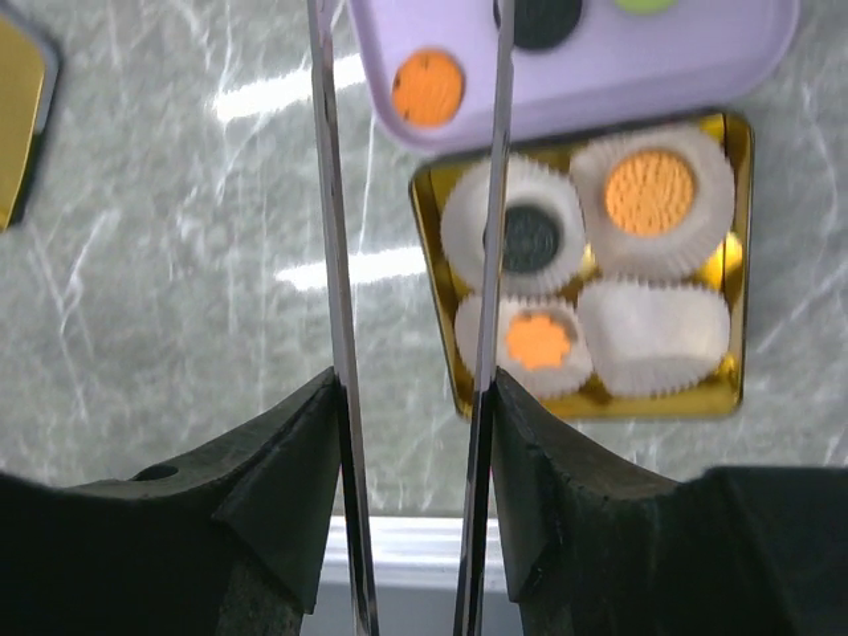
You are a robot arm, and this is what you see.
**Gust hitting the tray at (717, 396) on its centre-facing side: would it move right or left in the photo? Format: JSON**
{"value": "right"}

**Which side of centre would the tray at (717, 396) appear on in a copy of this photo wrongly mirrored left-to-right once, right or left? Format: JSON**
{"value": "left"}

